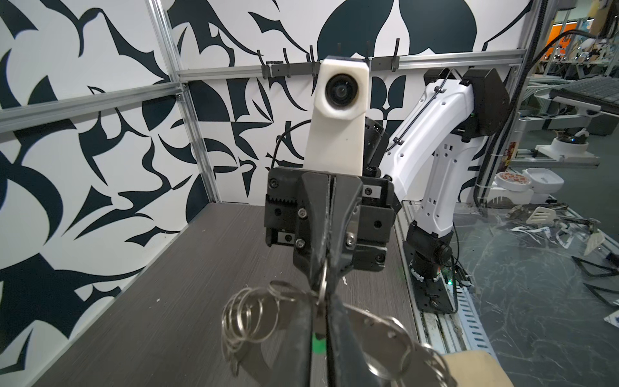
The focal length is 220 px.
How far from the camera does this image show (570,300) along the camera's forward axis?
0.469 m

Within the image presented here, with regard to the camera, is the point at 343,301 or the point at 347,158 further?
the point at 343,301

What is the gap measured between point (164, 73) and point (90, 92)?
0.236m

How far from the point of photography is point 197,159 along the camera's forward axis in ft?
2.768

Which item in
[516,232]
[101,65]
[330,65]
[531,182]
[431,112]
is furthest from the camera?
[531,182]

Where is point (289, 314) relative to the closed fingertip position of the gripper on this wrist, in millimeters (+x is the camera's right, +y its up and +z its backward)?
(-14, -11, -17)

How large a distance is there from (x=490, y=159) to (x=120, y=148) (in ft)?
3.534

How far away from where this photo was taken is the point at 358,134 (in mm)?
161

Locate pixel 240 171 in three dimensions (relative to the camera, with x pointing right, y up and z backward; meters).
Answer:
(-0.308, 0.054, -0.869)

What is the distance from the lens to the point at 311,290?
3.60 inches

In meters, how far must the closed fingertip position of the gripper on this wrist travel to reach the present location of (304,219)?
0.065

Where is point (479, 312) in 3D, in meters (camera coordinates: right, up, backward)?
(0.344, -0.253, -0.460)

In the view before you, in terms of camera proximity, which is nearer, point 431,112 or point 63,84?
point 431,112

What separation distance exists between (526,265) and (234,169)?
95.5cm

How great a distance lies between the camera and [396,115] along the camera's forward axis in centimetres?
68.7

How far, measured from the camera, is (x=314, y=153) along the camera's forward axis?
17.4 cm

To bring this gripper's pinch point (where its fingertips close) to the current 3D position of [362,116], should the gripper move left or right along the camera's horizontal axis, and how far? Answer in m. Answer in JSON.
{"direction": "right", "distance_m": 0.032}

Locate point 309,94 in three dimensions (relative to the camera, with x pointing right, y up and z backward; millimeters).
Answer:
(-24, 276, -700)

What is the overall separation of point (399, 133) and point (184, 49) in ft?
2.435

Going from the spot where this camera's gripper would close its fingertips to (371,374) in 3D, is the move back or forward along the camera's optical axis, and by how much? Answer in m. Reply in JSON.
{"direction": "back", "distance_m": 0.037}

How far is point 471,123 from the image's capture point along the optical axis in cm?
34.0

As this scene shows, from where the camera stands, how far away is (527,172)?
30.70 inches

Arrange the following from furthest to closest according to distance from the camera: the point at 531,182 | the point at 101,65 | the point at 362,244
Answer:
the point at 531,182 > the point at 101,65 > the point at 362,244

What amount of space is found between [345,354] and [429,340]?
0.482 meters

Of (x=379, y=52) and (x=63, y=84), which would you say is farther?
(x=379, y=52)

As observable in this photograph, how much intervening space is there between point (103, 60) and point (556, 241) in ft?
4.171

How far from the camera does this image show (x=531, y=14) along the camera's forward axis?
0.534m
